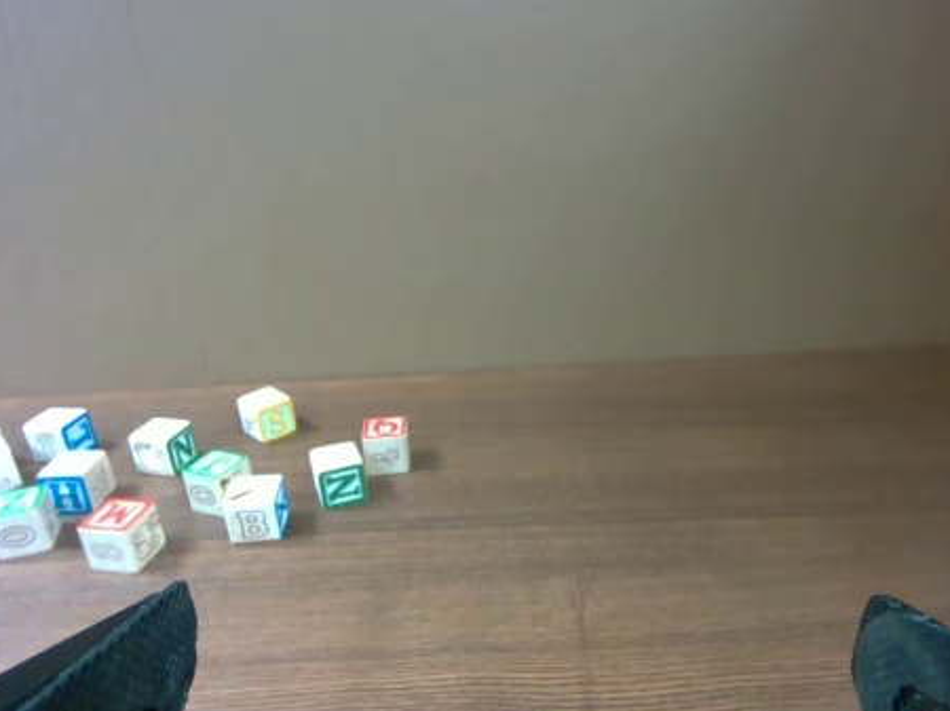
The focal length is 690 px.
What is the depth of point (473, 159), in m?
0.56
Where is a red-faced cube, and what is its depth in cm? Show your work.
Pixel: (121, 534)
Opposite edges: (121, 498), (121, 572)
Apparent size = 572 − 498 = 74 px
Physical size ≈ 4.2 cm
Depth = focal length × physical size / apparent size = 690 × 4.2 / 74 = 39.2 cm
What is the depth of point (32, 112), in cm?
51.4
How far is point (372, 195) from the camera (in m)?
0.56
